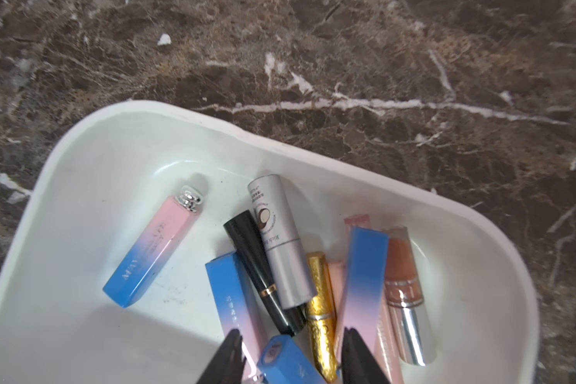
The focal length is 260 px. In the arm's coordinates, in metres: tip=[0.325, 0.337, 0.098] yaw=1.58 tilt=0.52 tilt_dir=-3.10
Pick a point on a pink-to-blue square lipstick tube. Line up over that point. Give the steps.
Pink-to-blue square lipstick tube: at (236, 306)
Where the gripper would land: (295, 274)
Gap right in the picture ≈ -0.036 m
Gap up in the picture ≈ -0.022 m
Picture right, in the arm's axes = (cos(yaw), sin(yaw)) = (cos(1.58), sin(1.58)) = (-0.009, 1.000)
Picture up, in the arm's axes = (-sin(yaw), cos(yaw)) = (-1.000, -0.009)
Move = gap right * picture right + gap up * picture up = -0.036 * (-0.009, 1.000) + (-0.022) * (-1.000, -0.009) = (0.022, -0.036) m
New position = tip + move = (0.325, 0.337) + (0.022, -0.036) = (0.347, 0.301) m
Length of the move = sqrt(0.022^2 + (-0.036)^2) = 0.042 m
Lined up before the move (within 0.02 m)? 0.042 >= 0.02, so no
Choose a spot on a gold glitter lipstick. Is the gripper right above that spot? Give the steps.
Gold glitter lipstick: at (321, 308)
Where the gripper would land: (295, 274)
Gap right in the picture ≈ 0.017 m
Gap up in the picture ≈ -0.023 m
Picture right, in the arm's axes = (cos(yaw), sin(yaw)) = (cos(1.58), sin(1.58)) = (-0.009, 1.000)
Picture up, in the arm's axes = (-sin(yaw), cos(yaw)) = (-1.000, -0.009)
Move = gap right * picture right + gap up * picture up = 0.017 * (-0.009, 1.000) + (-0.023) * (-1.000, -0.009) = (0.023, 0.017) m
New position = tip + move = (0.325, 0.337) + (0.023, 0.017) = (0.348, 0.354) m
Length of the move = sqrt(0.023^2 + 0.017^2) = 0.029 m
Lined up (within 0.02 m)? 0.029 >= 0.02, so no
